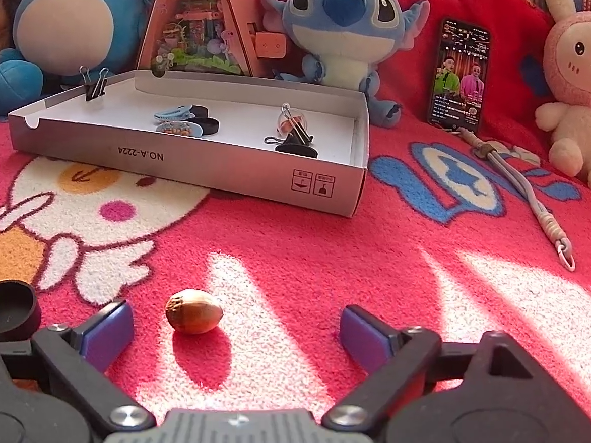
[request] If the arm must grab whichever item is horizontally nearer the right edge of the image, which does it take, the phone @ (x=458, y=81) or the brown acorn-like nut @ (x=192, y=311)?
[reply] the phone
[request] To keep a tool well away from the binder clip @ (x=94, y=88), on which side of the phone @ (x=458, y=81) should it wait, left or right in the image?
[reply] right
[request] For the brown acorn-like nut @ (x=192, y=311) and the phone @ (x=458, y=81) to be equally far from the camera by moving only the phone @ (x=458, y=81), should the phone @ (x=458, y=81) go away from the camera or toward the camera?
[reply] toward the camera
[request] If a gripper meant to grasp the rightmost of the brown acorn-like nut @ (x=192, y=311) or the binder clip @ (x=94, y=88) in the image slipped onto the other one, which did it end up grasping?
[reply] the binder clip
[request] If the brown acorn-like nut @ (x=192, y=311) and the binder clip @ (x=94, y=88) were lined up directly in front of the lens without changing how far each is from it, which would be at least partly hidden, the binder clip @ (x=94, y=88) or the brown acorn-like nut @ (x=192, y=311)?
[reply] the binder clip
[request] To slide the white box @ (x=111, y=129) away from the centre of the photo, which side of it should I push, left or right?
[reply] right
